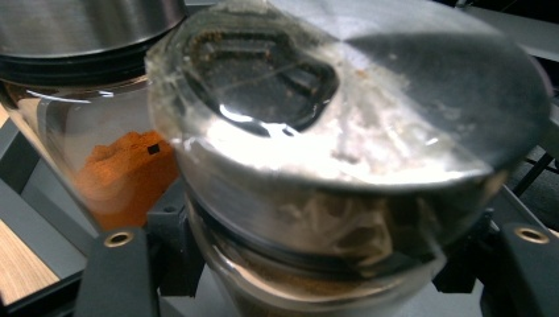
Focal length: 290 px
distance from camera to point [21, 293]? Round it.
8 in or so.
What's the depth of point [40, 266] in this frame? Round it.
The camera is 8 in from point [40, 266].
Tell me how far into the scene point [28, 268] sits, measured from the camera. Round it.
I'd estimate 8 in.
